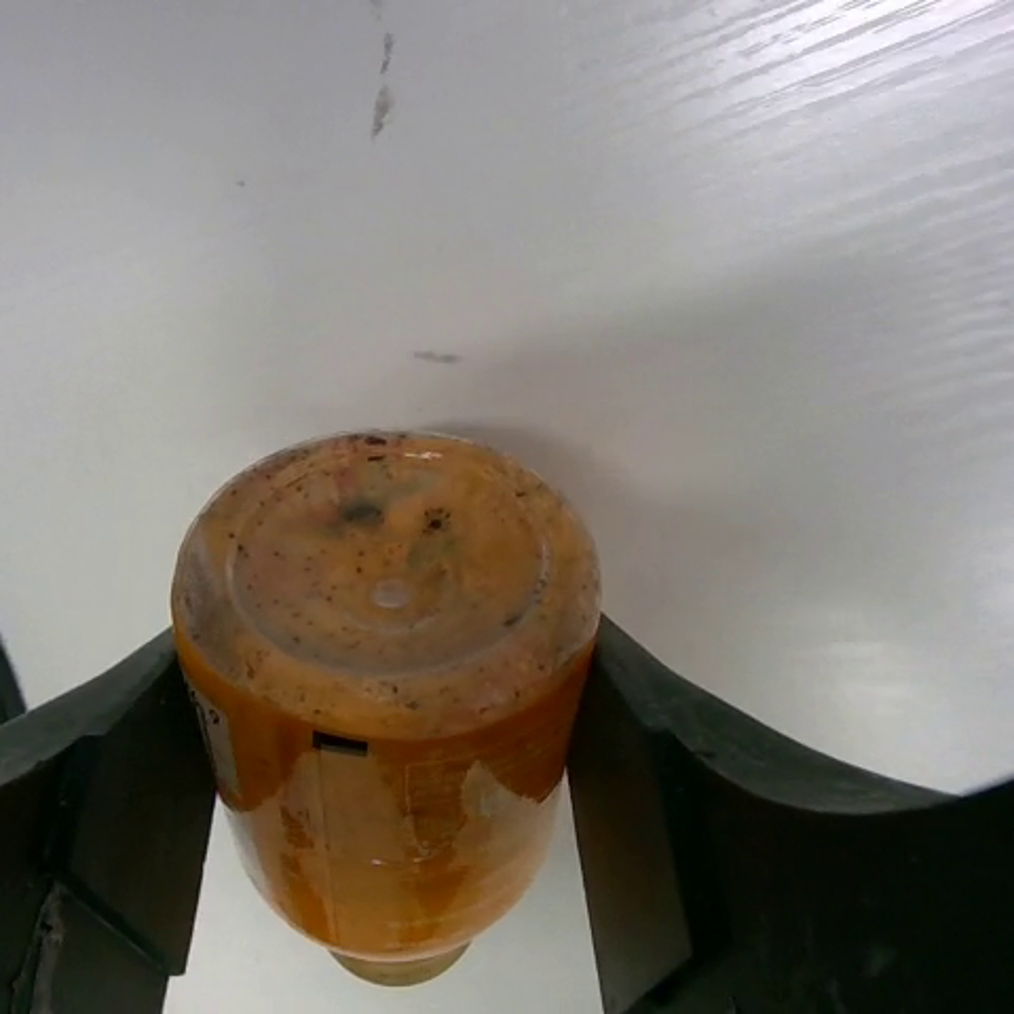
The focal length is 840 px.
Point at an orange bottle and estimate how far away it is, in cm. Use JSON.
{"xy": [387, 592], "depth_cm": 12.3}
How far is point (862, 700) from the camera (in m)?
0.18
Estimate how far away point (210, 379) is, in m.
0.21
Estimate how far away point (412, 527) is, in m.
0.13
